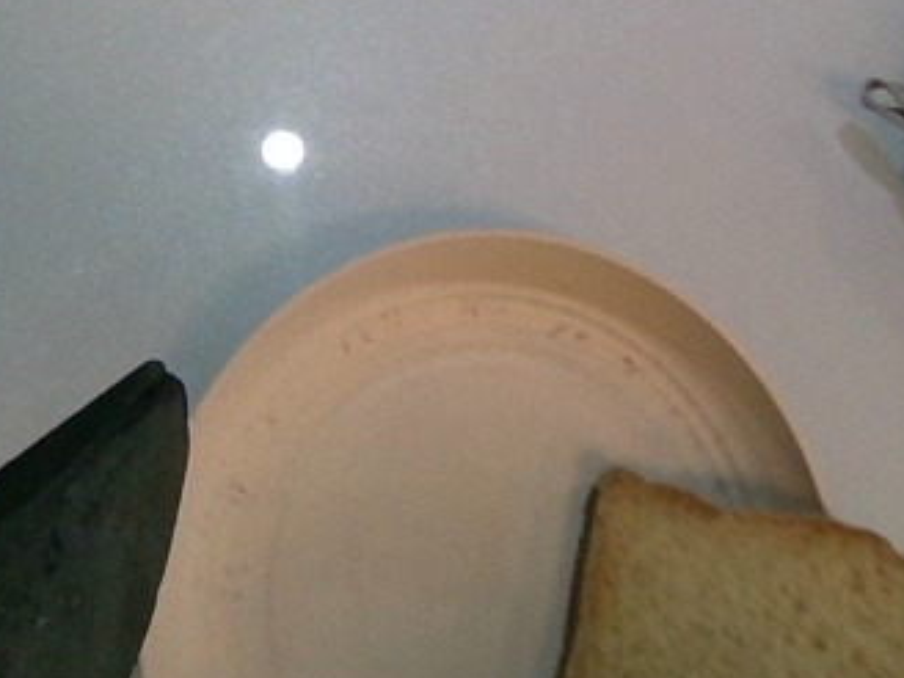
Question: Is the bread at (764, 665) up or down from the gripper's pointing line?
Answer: Down.

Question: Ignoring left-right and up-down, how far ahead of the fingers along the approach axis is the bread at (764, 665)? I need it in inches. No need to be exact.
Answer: 5 inches.

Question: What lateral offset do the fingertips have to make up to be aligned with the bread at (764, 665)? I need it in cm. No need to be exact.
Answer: 6 centimeters right.

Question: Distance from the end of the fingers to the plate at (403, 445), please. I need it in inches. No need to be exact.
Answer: 10 inches.

